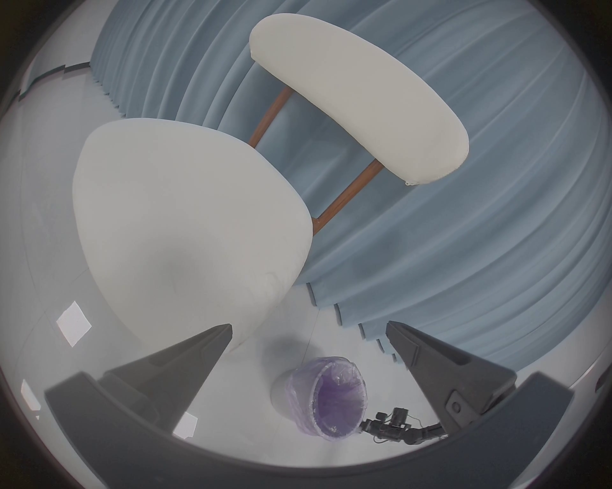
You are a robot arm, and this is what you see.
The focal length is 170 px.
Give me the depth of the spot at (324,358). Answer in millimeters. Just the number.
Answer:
412
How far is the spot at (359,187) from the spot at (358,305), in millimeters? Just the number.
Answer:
584
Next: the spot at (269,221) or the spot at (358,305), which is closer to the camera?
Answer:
spot at (269,221)
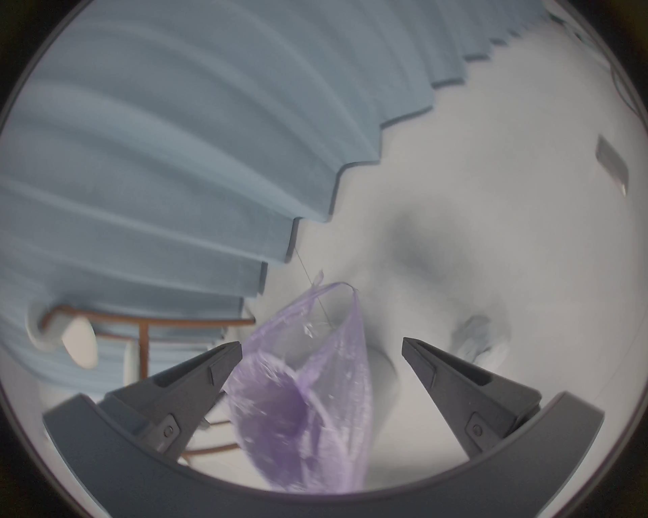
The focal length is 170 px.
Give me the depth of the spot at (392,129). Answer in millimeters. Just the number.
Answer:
405
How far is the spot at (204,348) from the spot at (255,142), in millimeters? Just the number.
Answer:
1053
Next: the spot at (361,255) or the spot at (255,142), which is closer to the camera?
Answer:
spot at (255,142)
